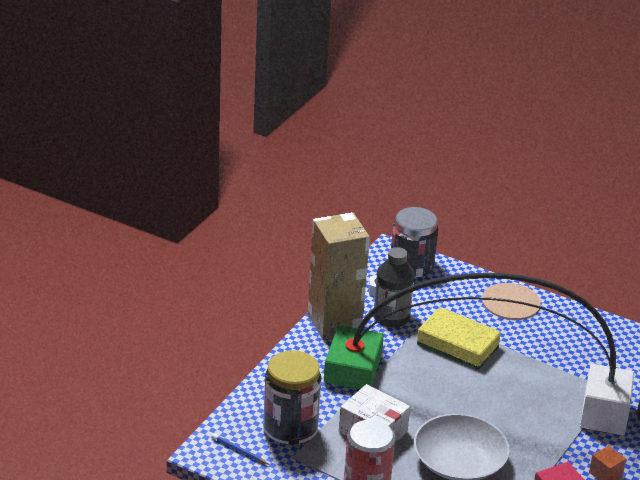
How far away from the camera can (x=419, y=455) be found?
7.543 feet

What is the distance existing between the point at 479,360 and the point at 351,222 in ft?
0.963

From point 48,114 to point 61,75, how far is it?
0.132 meters

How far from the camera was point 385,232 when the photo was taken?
13.295 ft

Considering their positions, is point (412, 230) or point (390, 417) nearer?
point (390, 417)

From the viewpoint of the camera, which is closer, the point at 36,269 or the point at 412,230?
the point at 412,230

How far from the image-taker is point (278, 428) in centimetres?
233.2

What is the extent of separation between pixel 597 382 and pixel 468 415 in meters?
0.203

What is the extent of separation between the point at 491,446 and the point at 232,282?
1576mm

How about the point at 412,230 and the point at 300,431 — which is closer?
the point at 300,431

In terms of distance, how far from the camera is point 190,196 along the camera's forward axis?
3.943 m

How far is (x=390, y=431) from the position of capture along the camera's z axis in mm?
2203

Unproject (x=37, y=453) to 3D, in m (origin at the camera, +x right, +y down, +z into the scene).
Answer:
(-0.585, 0.442, 3.323)

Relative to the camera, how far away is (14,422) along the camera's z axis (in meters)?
3.398

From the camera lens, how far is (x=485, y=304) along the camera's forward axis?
2655 mm

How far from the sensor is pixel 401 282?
2549 mm

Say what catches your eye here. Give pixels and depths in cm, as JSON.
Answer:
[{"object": "coaster", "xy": [509, 308], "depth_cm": 264.9}, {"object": "box", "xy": [376, 410], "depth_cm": 234.7}]

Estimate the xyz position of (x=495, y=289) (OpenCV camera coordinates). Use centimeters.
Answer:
(29.4, 8.3, 269.1)
